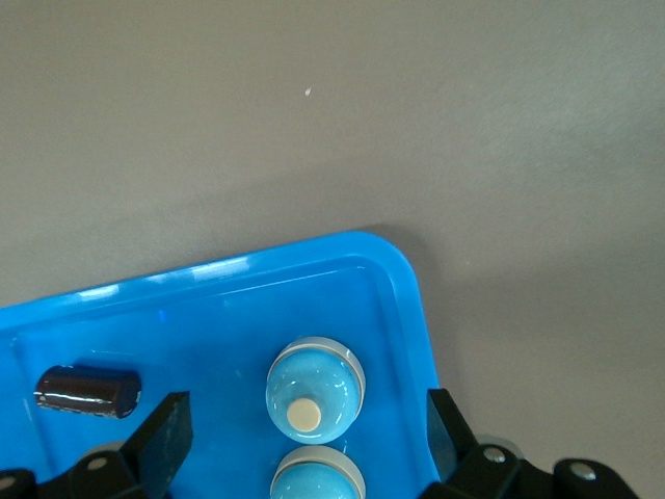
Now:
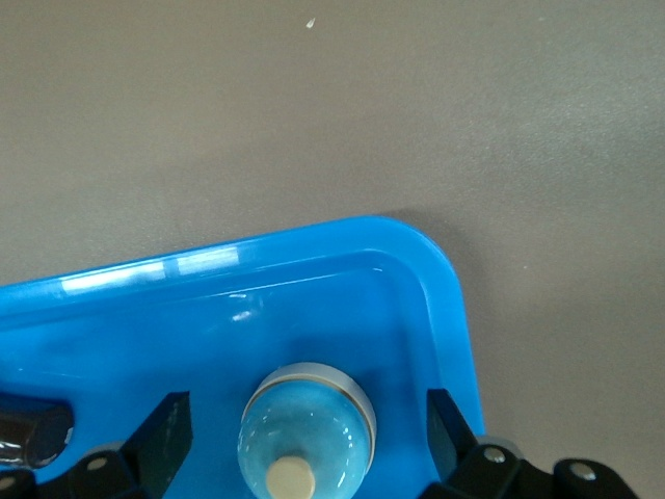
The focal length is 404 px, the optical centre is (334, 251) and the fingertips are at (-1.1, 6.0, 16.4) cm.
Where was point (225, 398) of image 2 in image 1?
[254, 364]
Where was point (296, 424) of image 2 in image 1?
[306, 378]
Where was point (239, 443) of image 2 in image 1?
[266, 393]
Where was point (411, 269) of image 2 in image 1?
[383, 268]
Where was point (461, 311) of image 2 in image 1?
[417, 296]
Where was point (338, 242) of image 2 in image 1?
[330, 251]
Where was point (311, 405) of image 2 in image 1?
[317, 365]
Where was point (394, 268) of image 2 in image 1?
[372, 267]
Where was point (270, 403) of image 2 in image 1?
[287, 366]
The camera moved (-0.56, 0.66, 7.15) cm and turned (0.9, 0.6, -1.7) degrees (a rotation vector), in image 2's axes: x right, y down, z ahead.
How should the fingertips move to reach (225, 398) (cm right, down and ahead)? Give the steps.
In image 1: (254, 364)
Lens distortion: small
With the camera's turn undone = (254, 364) rotated by (-0.9, -0.6, 1.7) degrees = (246, 369)
Disparity in y = 369 - 398 = -29 px
Pixels from centre = 369 - 251 = 118 px
Depth = (focal length · move down - pixels from centre · move ahead) / disparity = (404 · 0.66 - 118 · 7.15) / (-29) = (266.64 - 843.7) / (-29) = -577.06 / (-29) = 19.9 cm
Right of the camera = (x - centre x) · depth / focal length = (225 - 334) · 19.9 / 404 = -5.4 cm
Down from the camera = (y - centre y) · depth / focal length = (398 - 251) · 19.9 / 404 = 7.2 cm
From the fingertips = (right, down, depth) - fingertips = (-5.4, 7.2, 19.9) - (-1.1, 6.0, 16.4) = (-4.3, 1.2, 3.5) cm
Would the fingertips close on that exact spot? no
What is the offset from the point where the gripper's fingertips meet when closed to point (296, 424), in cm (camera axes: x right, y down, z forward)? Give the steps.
In image 1: (306, 378)
Lens distortion: small
With the camera's turn undone = (306, 378) rotated by (-0.9, -0.6, 1.7) degrees = (298, 384)
Disparity in y = 384 - 424 = -40 px
Pixels from centre = 384 - 251 = 133 px
Depth = (focal length · move down - pixels from centre · move ahead) / disparity = (404 · 0.66 - 133 · 7.15) / (-40) = (266.64 - 950.95) / (-40) = -684.31 / (-40) = 17.1 cm
Right of the camera = (x - centre x) · depth / focal length = (296 - 334) · 17.1 / 404 = -1.6 cm
Down from the camera = (y - centre y) · depth / focal length = (424 - 251) · 17.1 / 404 = 7.3 cm
From the fingertips = (right, down, depth) - fingertips = (-1.6, 7.3, 17.1) - (-1.1, 6.0, 16.4) = (-0.5, 1.3, 0.7) cm
Would the fingertips close on that exact spot? maybe
